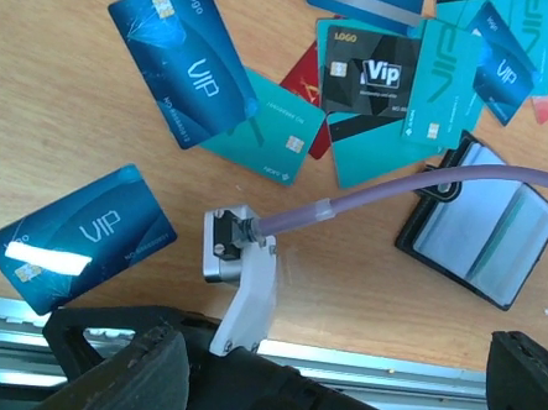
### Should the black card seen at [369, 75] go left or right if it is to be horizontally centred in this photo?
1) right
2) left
2

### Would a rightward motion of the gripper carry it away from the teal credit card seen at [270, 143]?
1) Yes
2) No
1

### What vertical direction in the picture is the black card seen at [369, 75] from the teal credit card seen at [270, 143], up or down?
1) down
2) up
2

